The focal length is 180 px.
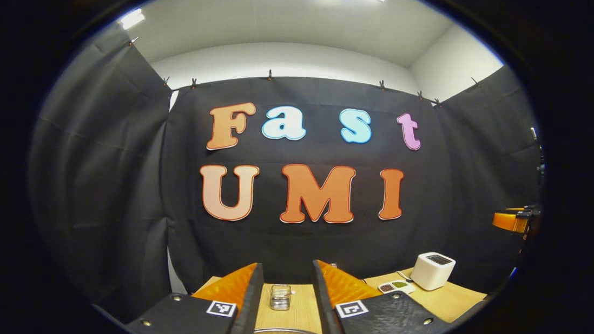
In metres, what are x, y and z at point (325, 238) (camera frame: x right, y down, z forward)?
(0.139, 0.370, 0.725)

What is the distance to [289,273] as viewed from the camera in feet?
2.326

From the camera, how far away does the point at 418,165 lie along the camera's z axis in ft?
2.464

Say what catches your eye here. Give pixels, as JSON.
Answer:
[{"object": "tabletop", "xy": [292, 315]}, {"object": "small wire basket", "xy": [280, 296]}, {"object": "white box-shaped machine", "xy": [433, 271]}]

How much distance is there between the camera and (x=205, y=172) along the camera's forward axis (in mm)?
756

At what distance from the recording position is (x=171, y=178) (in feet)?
2.385

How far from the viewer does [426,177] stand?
0.722 meters

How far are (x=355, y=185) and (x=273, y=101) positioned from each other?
2.060ft

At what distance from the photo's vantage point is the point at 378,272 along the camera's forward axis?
622mm

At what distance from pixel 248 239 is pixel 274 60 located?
1257mm

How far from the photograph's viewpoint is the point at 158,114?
27.56 inches

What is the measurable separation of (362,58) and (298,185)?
47.69 inches

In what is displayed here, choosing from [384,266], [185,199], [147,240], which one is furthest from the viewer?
[185,199]

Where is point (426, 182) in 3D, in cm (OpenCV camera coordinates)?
(68.0, 7.5, 71.5)

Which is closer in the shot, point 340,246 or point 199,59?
point 340,246

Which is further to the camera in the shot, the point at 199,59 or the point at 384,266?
the point at 199,59

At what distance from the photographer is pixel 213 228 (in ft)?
2.390

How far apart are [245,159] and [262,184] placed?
161 millimetres
